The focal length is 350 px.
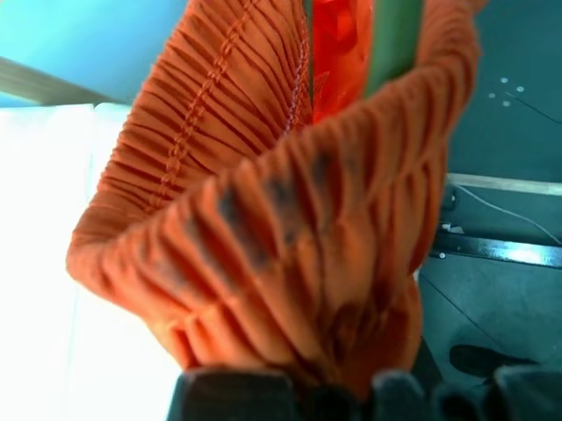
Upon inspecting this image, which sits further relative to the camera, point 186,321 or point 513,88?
point 513,88

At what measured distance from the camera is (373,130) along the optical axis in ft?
0.316

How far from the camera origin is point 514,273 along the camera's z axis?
0.849 m

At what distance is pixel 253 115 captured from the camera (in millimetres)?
200

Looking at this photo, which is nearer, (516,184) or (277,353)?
(277,353)

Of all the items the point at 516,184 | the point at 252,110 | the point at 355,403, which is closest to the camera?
the point at 355,403

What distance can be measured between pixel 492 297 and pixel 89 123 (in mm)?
954

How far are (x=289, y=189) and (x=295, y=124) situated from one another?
12.5cm

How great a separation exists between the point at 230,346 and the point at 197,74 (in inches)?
6.24

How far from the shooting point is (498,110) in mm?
895

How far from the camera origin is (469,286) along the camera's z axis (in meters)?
0.896

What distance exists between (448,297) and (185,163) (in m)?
0.927

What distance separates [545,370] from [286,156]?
68 millimetres

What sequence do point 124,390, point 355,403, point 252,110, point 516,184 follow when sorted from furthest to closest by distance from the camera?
1. point 516,184
2. point 124,390
3. point 252,110
4. point 355,403

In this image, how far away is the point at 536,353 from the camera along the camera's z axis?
81.5 cm

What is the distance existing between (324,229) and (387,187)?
0.078ft

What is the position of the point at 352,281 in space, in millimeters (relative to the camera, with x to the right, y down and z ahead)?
(20, 19, 93)

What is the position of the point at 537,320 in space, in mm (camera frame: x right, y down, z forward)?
(620, 264, 818)

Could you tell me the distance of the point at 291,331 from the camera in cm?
8.4

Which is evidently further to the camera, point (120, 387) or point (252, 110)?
point (120, 387)

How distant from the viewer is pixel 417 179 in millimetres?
103

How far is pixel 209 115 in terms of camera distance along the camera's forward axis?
0.640 feet

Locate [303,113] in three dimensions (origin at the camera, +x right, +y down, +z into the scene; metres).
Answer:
(0.016, -0.058, 0.209)
